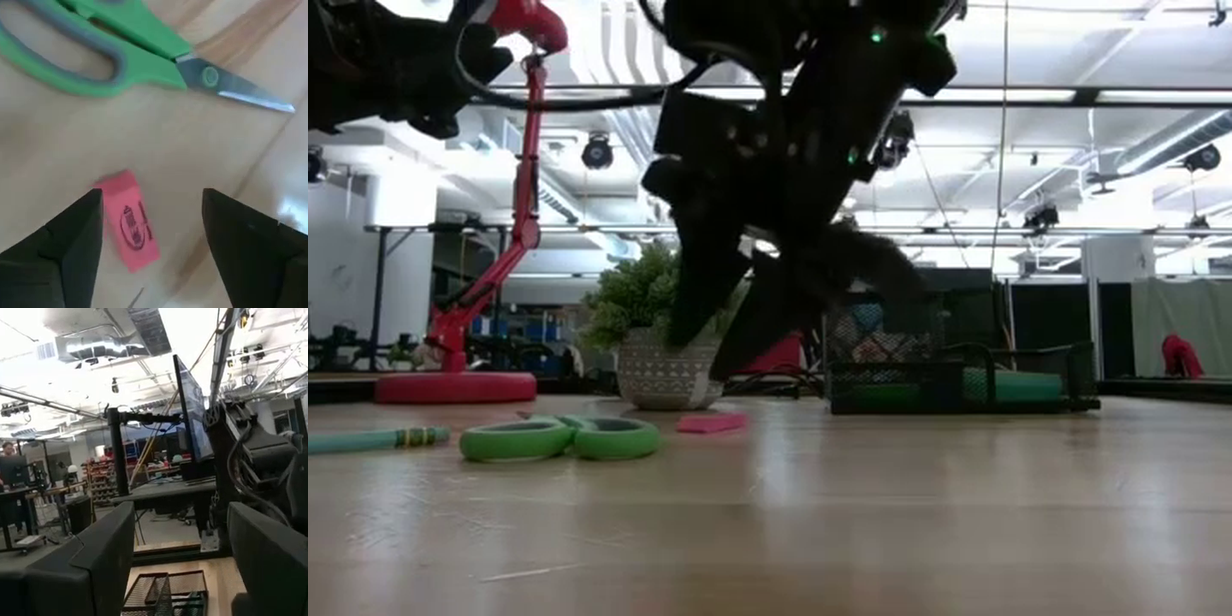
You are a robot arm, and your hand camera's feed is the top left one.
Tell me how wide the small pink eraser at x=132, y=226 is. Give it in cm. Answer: Roughly 1.9 cm.
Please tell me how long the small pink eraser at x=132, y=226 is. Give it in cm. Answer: Roughly 5.1 cm.
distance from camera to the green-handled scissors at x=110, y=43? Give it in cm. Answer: Roughly 13.0 cm.
